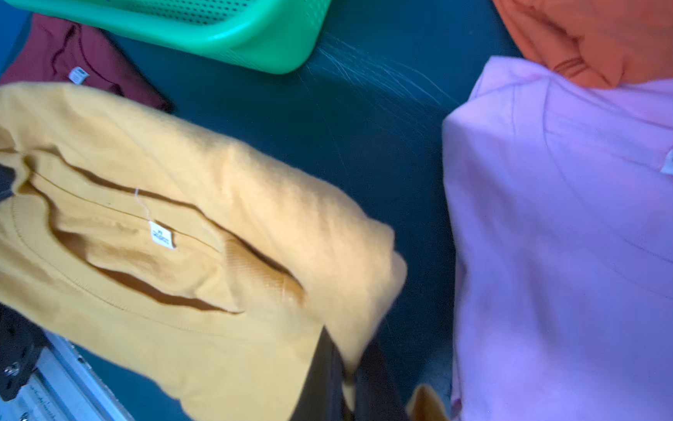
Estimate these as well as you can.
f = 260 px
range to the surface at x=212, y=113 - 0.274 m.
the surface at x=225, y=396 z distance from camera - 0.196 m.
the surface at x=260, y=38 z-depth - 0.179 m.
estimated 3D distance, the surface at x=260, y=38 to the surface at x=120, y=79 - 0.244 m.
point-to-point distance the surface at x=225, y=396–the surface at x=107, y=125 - 0.184 m.
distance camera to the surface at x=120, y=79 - 0.306 m.
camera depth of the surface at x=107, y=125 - 0.137 m.
